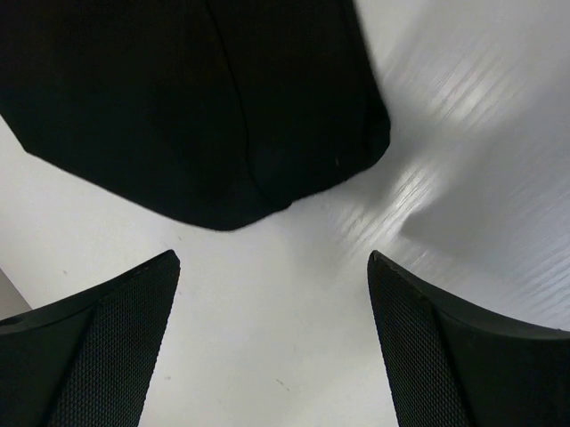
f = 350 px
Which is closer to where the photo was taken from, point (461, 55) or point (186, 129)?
point (461, 55)
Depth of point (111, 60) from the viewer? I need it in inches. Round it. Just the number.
9
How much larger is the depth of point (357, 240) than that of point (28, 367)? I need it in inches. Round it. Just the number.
4
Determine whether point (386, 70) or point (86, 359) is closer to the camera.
point (86, 359)
